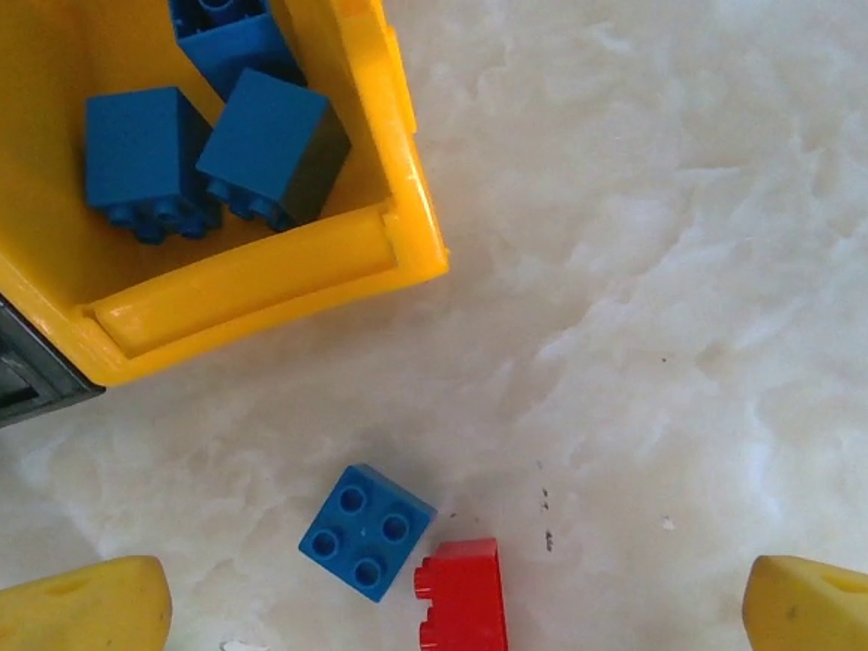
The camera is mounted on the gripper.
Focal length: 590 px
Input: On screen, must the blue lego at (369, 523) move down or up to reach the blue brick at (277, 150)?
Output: Up
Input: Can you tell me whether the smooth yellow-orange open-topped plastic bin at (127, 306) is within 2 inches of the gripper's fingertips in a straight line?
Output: No
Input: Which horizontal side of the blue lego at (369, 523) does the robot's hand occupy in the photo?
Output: Right
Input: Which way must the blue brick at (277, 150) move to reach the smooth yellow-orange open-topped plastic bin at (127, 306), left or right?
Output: Left
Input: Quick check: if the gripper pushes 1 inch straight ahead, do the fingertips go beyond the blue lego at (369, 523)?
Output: No
